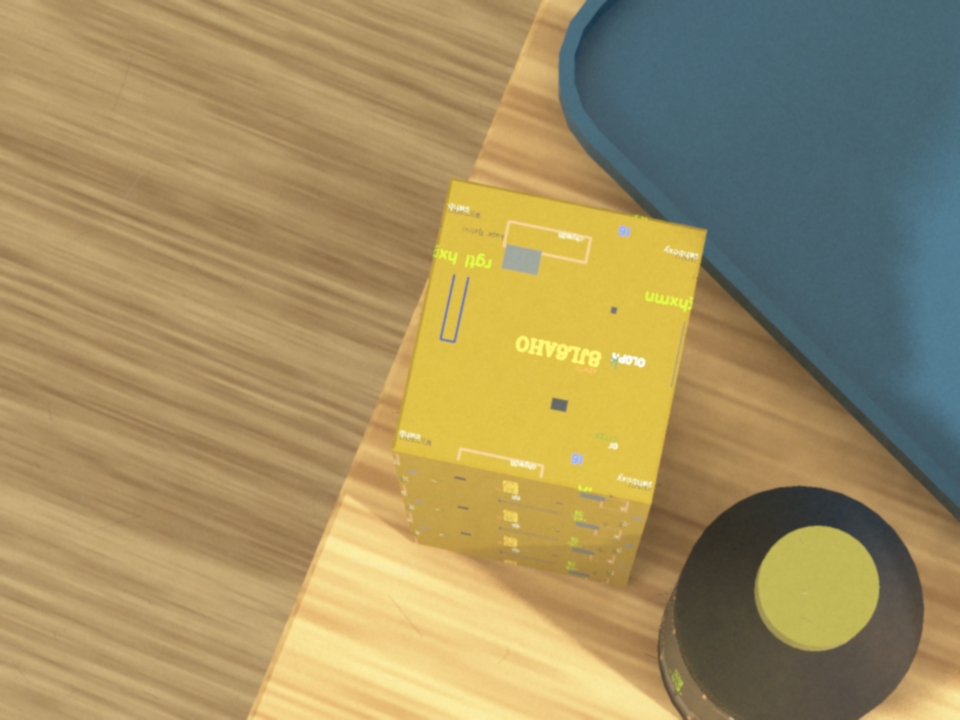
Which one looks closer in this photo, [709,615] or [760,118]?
[709,615]

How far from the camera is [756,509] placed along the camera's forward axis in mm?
915

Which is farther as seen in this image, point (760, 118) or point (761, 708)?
point (760, 118)

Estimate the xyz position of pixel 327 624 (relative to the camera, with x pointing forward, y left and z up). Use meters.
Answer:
(1.045, 0.046, -0.079)

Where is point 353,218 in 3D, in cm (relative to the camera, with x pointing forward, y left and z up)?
(181.1, 6.6, 7.3)

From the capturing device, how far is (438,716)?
40.96 inches

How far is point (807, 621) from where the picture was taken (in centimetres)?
86.4

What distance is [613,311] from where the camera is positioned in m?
0.862

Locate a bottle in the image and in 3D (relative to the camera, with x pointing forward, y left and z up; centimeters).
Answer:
(791, 612), at (86.4, -7.7, -6.2)

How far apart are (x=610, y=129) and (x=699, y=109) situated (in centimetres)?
2.8

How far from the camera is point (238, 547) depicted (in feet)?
5.847

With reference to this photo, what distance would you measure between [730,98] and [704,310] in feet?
0.216

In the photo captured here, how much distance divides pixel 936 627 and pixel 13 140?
885 millimetres

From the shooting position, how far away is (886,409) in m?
1.052

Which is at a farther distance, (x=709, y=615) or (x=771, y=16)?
(x=771, y=16)

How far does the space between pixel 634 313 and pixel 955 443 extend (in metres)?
0.218

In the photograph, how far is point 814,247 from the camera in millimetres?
1060

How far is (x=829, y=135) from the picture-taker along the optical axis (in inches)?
41.98
